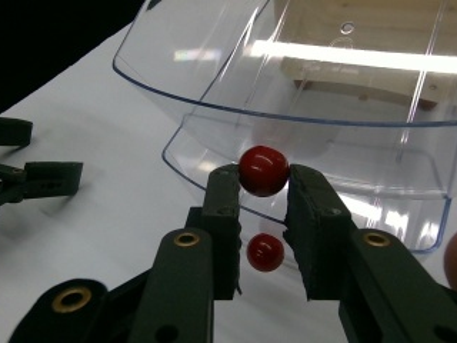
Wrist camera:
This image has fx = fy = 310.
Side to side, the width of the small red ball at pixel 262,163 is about 0.7 inches.
